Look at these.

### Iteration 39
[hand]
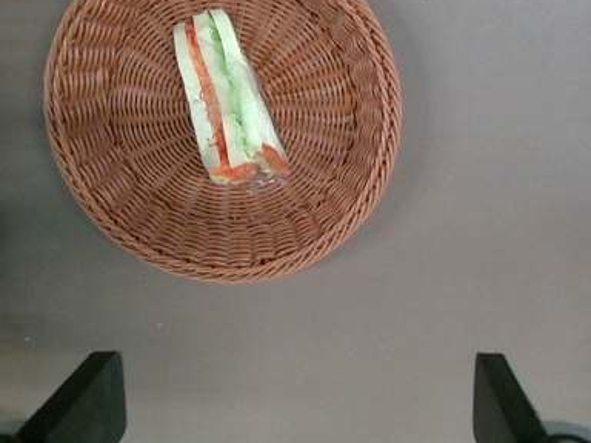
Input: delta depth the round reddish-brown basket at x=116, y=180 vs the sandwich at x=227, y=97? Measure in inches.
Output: approximately 4.0 in

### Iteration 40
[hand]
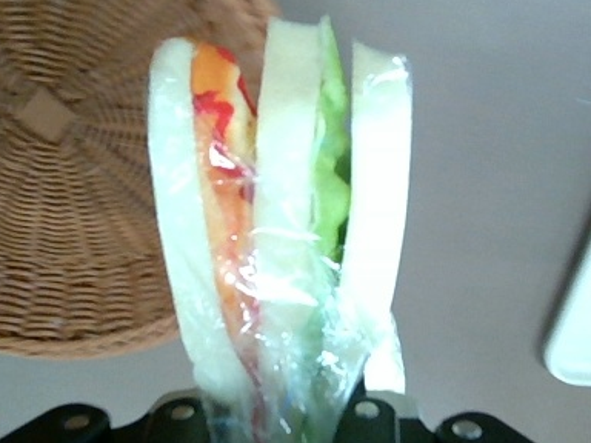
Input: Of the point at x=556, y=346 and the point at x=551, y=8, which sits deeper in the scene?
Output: the point at x=556, y=346
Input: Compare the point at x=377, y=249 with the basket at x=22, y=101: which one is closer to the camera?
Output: the point at x=377, y=249
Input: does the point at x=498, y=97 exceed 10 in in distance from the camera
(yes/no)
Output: yes
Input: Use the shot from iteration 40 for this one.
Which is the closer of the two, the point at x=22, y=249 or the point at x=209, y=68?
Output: the point at x=209, y=68
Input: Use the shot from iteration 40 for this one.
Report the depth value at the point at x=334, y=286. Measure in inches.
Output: approximately 4.6 in
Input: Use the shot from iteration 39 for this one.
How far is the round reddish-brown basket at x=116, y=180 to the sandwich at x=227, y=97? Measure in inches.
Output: approximately 6.3 in
